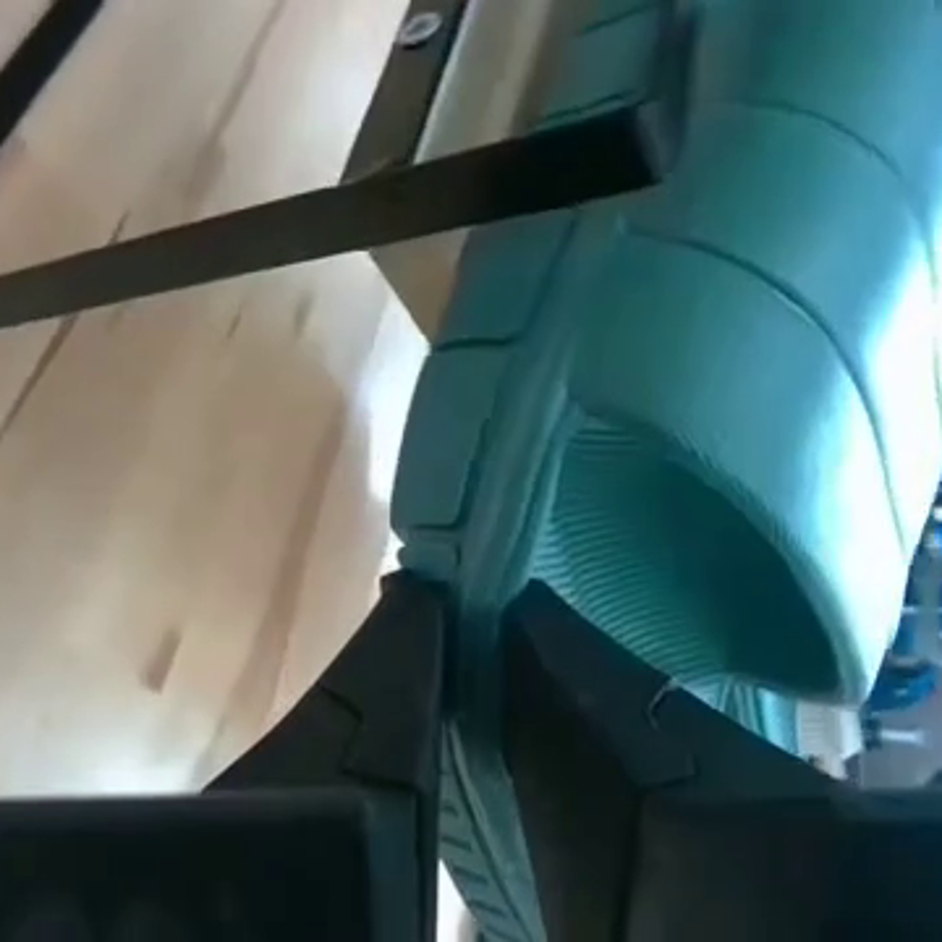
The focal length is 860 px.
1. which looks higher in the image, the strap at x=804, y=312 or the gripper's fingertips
the strap at x=804, y=312
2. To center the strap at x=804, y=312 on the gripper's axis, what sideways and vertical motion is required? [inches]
1.6 right and 1.4 up
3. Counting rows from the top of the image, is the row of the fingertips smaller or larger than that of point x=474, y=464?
larger
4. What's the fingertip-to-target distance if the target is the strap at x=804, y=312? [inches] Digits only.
2.2
